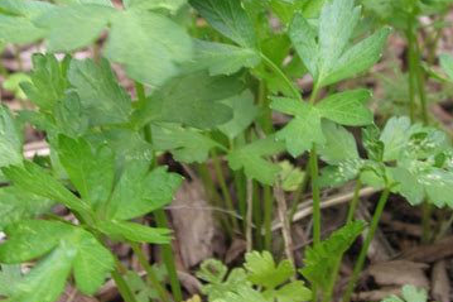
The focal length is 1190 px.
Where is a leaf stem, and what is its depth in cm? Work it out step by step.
Location: (162, 214)
Endpoints: (139, 82), (177, 300)
Size in the image = √((177 − 139)² + (300 − 82)²) = 221 px
True size ≈ 14.8 cm
Distance = focal length × true size / size in the image = 1190 × 14.8 / 221 = 79.7 cm
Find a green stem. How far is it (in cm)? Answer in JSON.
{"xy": [314, 243], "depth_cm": 74.3}
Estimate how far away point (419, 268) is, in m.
0.906
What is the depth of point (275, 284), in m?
0.778
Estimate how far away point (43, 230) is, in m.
0.671
